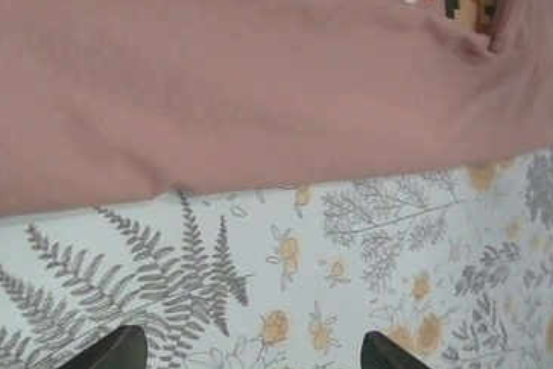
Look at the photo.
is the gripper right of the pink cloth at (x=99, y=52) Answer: yes
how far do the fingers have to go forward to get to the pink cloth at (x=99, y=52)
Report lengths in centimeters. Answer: approx. 14.3 cm
